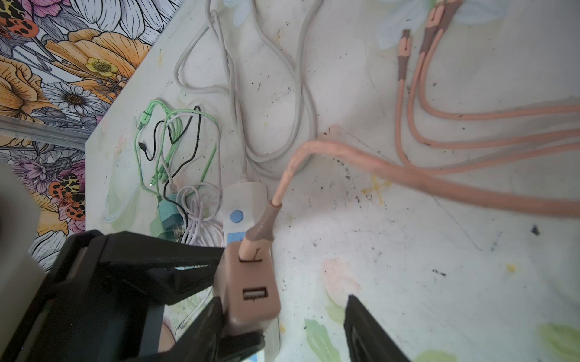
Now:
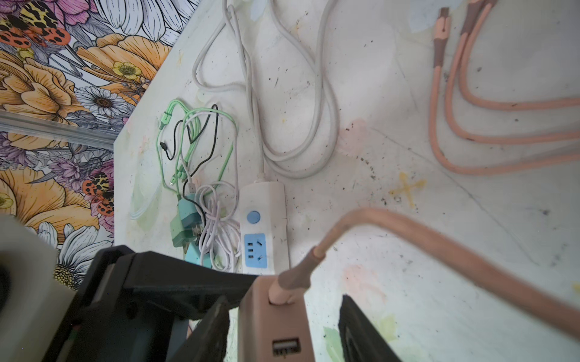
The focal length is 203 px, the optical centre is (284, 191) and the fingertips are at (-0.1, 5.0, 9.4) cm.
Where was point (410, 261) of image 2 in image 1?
[380, 252]
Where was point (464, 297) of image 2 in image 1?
[424, 282]
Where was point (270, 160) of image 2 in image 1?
[253, 161]
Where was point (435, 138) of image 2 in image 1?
[400, 142]
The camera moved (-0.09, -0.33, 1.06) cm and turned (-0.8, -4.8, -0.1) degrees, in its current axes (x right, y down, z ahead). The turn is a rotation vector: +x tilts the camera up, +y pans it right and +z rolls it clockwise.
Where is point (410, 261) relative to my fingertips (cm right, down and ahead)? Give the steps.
In image 1: (380, 252)
Lens distortion: small
Without the rotation = (380, 252) rotated by (0.8, 4.8, 0.1) degrees = (401, 252)
Disparity in x = 401 − 410 = -9 px, too small to triangulate
Depth by eye ≈ 15.8 cm
Right of the camera ≈ 9.9 cm
Down from the camera ≈ 5.1 cm
From the fingertips = (right, down, depth) − fingertips = (9.9, 5.1, 15.8) − (-0.1, 5.0, 9.4) = (10.0, 0.1, 6.4) cm
Is that point where the fingertips would close? no
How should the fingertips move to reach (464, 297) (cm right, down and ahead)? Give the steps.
In image 1: (424, 282)
Lens distortion: small
Without the rotation = (424, 282) rotated by (0.8, 4.8, 0.1) degrees = (449, 285)
Disparity in x = 449 − 464 = -15 px
Pixels from centre = 449 − 284 = 165 px
Depth = (focal length × move right − pixels from centre × move ahead) / disparity = (203 × (-0.09) − 165 × 1.06) / (-15) = (-18.27 − 174.9) / (-15) = -193.17 / (-15) = 12.9 cm
Right of the camera ≈ 11.5 cm
Down from the camera ≈ 6.3 cm
From the fingertips = (right, down, depth) − fingertips = (11.5, 6.3, 12.9) − (-0.1, 5.0, 9.4) = (11.6, 1.3, 3.5) cm
Is that point where the fingertips would close? no
